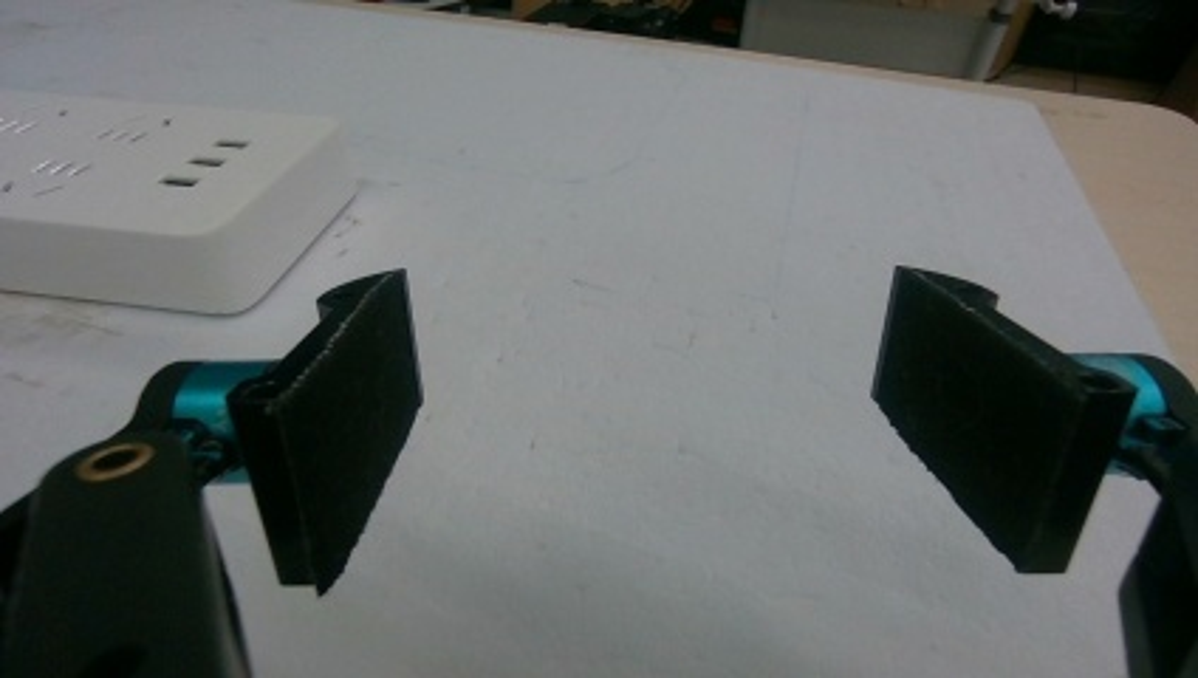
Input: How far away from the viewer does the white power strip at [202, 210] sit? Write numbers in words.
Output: Eighteen centimetres.
